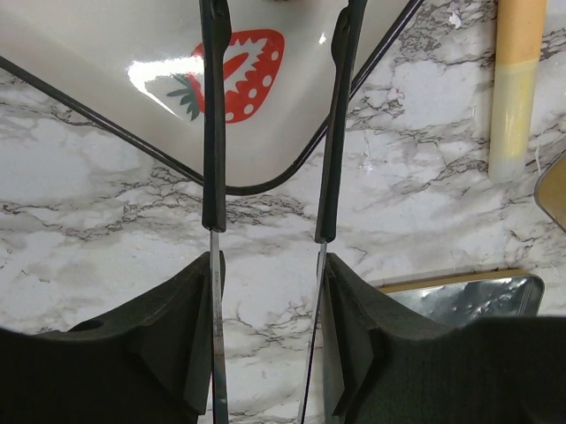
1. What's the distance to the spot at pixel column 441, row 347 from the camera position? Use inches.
1.6 in
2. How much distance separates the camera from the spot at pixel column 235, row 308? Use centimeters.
26.5 cm
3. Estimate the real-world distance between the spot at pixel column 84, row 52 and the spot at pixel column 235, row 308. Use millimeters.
190 mm
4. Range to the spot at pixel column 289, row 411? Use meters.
0.322 m
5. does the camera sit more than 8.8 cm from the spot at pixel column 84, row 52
Yes
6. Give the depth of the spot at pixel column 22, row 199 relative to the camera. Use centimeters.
21.0 cm
